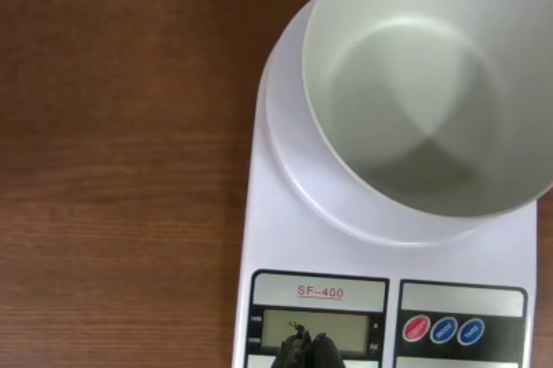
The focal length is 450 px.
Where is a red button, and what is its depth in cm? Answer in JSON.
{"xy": [417, 327], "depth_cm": 22.6}
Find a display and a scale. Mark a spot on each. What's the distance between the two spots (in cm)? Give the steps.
Display: pixel (346, 327), depth: about 22.3 cm
Scale: pixel (414, 290), depth: about 22.6 cm
Difference across the image: about 3.9 cm
Depth difference = 22.6 - 22.3 = 0.3 cm
Straight-line distance = sqrt(difference across the image^2 + depth difference^2) = sqrt(3.9^2 + 0.3^2) = 3.9 cm
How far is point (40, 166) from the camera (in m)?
0.24
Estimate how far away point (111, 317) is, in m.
0.23
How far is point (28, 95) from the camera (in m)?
0.24
